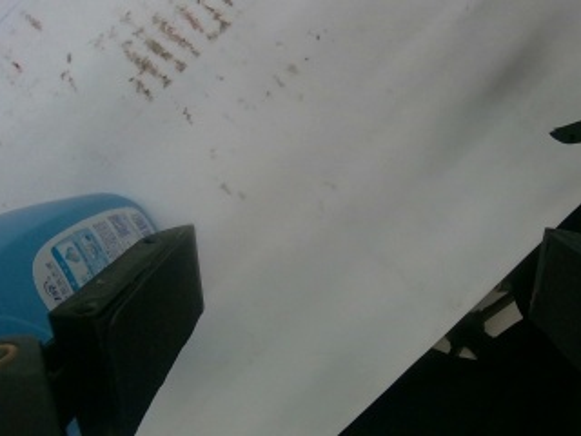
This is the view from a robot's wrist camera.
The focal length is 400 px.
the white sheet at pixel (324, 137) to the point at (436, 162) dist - 7.0 centimeters
